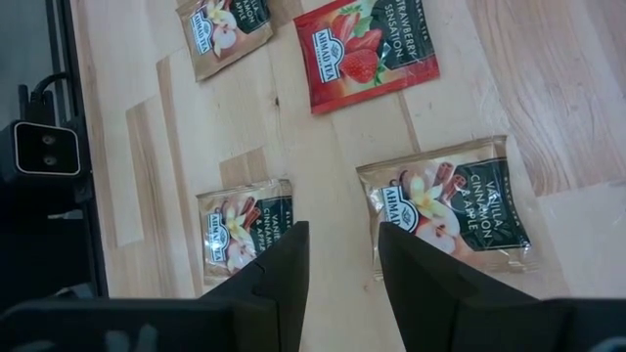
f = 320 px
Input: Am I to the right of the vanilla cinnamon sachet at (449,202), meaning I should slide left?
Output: No
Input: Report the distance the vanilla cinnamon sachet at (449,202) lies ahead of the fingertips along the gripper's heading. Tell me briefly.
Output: The axial distance from the jaws to the vanilla cinnamon sachet at (449,202) is 5.0 cm.
